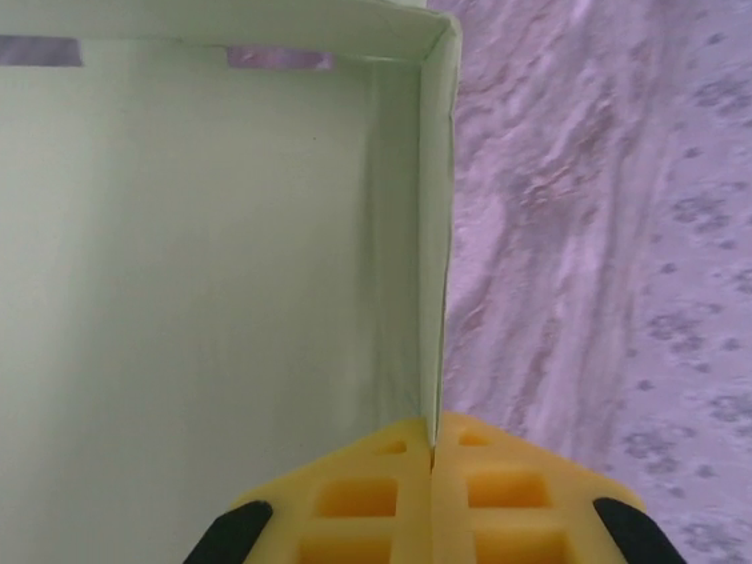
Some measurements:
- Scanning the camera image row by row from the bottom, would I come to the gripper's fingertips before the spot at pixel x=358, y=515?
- No.
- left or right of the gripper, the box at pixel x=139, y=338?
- Left.
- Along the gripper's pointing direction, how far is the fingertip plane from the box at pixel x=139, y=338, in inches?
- 1.7 inches.
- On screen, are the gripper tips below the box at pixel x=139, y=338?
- Yes.
